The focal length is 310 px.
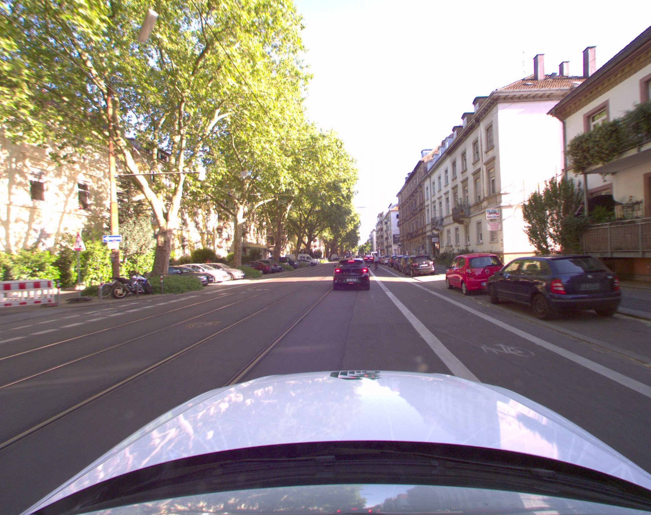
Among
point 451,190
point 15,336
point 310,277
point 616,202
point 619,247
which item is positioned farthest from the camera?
point 451,190

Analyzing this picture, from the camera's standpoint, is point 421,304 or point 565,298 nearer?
point 565,298

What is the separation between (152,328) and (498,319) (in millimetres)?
8020

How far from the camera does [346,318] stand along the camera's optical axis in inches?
291

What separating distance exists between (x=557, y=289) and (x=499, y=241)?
54.8 ft

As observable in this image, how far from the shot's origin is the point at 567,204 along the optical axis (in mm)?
12337

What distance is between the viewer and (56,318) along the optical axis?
10.2 m

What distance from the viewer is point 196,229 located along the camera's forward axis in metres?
42.9

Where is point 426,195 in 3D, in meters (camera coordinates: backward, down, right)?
(-42.92, -8.85, 14.77)

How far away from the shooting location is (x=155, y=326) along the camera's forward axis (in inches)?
307

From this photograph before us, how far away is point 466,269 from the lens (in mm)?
10992

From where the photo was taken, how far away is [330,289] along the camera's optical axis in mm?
14246

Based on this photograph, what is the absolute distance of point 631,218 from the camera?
408 inches

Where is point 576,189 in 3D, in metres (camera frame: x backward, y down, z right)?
(-13.07, -3.09, 11.58)

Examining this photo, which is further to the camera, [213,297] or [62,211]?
[62,211]

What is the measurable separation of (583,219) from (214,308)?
44.6 feet

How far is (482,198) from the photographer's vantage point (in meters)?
24.0

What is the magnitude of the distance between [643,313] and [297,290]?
38.1 ft

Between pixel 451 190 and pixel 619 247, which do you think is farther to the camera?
pixel 451 190

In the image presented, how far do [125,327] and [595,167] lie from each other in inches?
620

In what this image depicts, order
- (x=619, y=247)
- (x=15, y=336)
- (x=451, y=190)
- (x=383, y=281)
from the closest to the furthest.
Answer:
(x=15, y=336), (x=619, y=247), (x=383, y=281), (x=451, y=190)

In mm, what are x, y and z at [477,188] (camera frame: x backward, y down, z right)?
(-25382, -5903, 13215)

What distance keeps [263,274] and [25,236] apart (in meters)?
17.5
